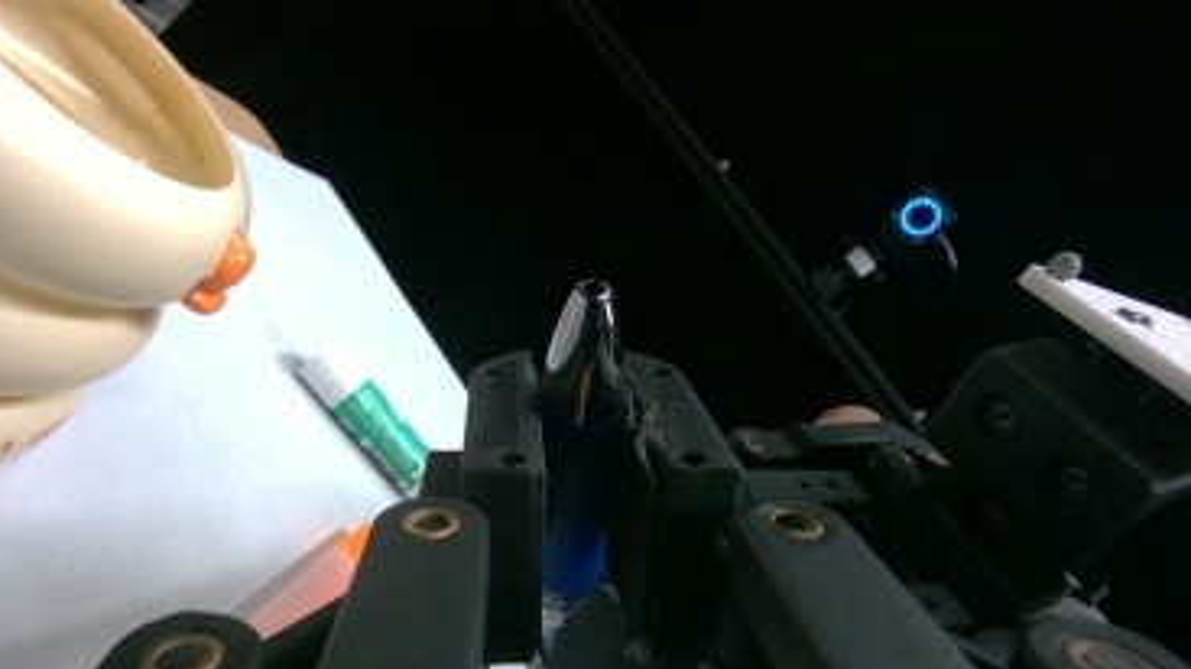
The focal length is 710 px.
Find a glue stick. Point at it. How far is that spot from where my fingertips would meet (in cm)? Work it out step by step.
Where the fingertips would meet: pixel (563, 437), depth ~ 11.4 cm
Glue stick: pixel (348, 391), depth ~ 35.1 cm
Ahead = object depth - fingertip depth = 35.1 - 11.4 = 23.7 cm
Right of the fingertips ~ -8.6 cm
Down from the fingertips ~ -0.7 cm
Distance = sqrt(ahead**2 + right**2 + down**2) = sqrt(23.7**2 + (-8.6)**2 + (-0.7)**2) = 25.2 cm
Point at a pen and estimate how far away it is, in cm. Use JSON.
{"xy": [585, 394], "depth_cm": 9.0}
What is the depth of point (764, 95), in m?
1.128
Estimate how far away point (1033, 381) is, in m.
0.153
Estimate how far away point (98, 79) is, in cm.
19.1
